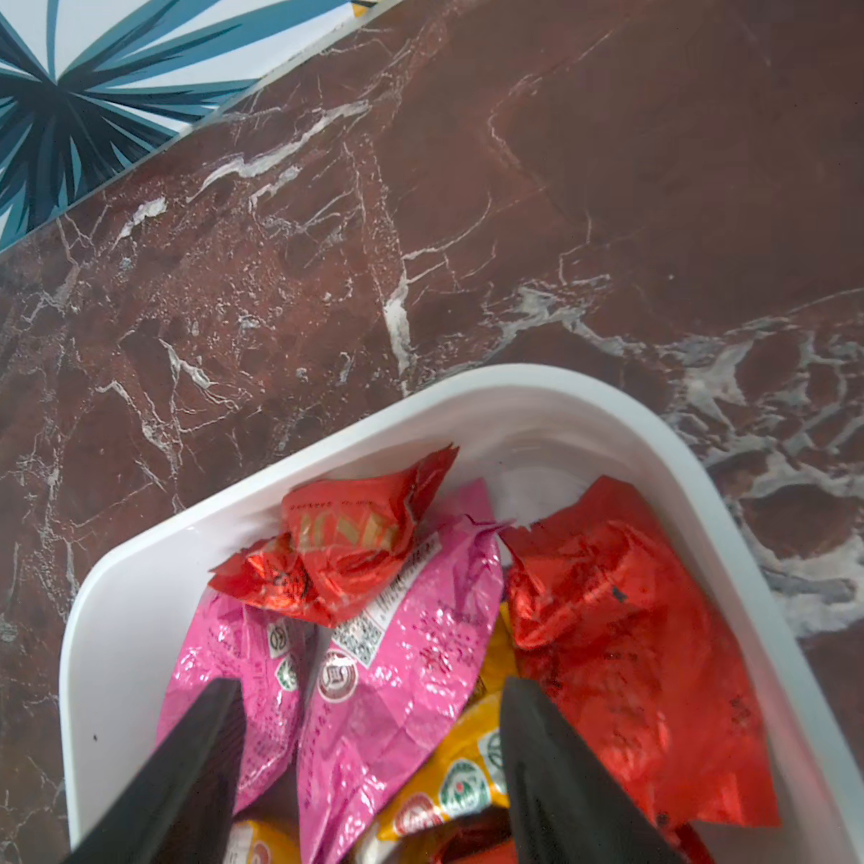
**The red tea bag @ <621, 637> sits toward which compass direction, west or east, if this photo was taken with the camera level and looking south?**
West.

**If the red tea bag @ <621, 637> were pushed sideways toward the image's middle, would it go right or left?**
Left.

